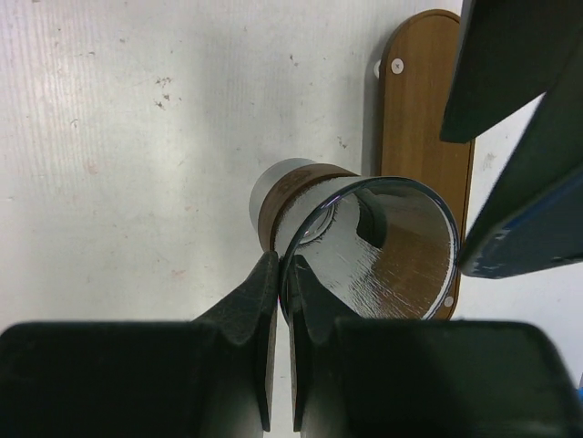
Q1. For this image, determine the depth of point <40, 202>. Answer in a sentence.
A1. The depth is 24.8 centimeters.

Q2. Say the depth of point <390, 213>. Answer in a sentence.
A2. Its depth is about 18.1 centimeters.

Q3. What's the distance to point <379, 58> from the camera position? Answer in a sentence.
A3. It's roughly 30.8 centimeters from the lens.

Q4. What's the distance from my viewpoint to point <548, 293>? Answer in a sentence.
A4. It's about 45.8 centimeters away.

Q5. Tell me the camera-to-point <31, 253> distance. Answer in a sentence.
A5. It's roughly 25.3 centimeters from the lens.

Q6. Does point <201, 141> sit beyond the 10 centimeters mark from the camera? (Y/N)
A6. Y

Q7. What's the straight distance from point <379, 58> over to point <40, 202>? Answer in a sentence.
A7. I'd say 28.8 centimeters.

